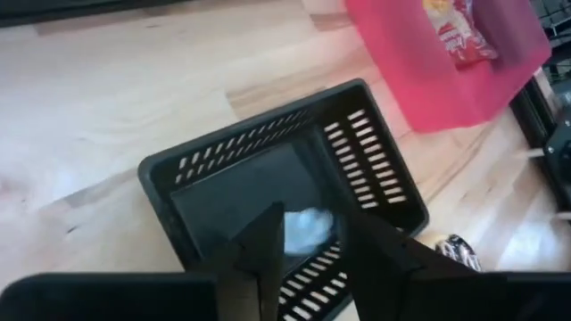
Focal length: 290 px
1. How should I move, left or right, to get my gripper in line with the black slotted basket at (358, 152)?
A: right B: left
A
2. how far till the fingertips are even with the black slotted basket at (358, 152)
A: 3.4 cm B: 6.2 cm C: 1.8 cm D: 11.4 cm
D
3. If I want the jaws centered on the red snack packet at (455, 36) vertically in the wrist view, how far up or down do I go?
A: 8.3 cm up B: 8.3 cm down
A
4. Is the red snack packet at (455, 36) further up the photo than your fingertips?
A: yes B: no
A
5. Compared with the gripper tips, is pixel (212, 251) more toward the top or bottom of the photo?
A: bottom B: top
A
